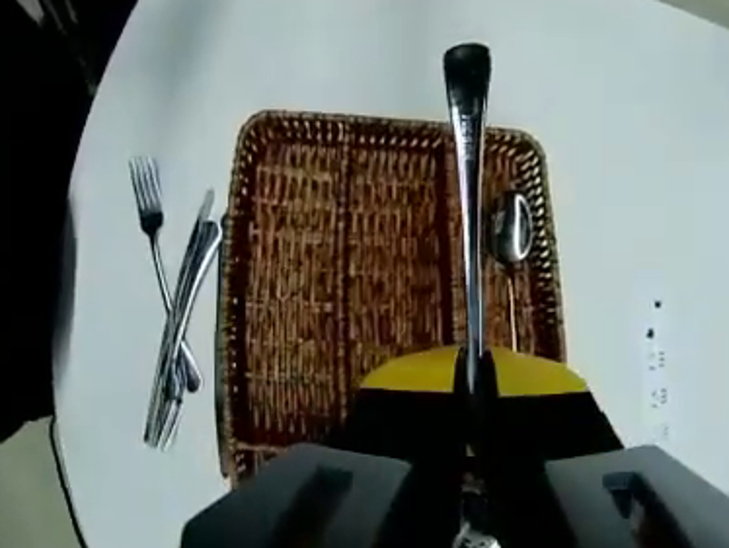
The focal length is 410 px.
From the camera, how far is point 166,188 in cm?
34.9

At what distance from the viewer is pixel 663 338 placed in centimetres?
34.2

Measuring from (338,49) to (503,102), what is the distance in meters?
0.182

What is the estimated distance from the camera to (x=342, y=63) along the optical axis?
375 mm

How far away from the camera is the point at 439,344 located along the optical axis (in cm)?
33.2

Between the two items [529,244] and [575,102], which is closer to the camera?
[529,244]

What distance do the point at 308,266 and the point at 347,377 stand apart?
9.4 cm

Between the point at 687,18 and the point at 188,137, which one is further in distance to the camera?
the point at 687,18

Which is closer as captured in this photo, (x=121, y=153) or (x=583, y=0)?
(x=121, y=153)

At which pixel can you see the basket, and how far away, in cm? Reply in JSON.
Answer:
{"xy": [281, 324], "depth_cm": 33.2}

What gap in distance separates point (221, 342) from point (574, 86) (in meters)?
0.437

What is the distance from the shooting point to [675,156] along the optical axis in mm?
377

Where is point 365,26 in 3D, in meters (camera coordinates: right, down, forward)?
(-0.010, -0.259, 0.383)

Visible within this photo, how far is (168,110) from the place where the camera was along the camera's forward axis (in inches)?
14.16

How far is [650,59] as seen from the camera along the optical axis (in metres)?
0.401

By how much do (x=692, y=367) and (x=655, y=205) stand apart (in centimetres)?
19.3

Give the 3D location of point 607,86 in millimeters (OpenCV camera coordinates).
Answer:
(283, -216, 388)

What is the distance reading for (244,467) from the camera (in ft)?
0.935
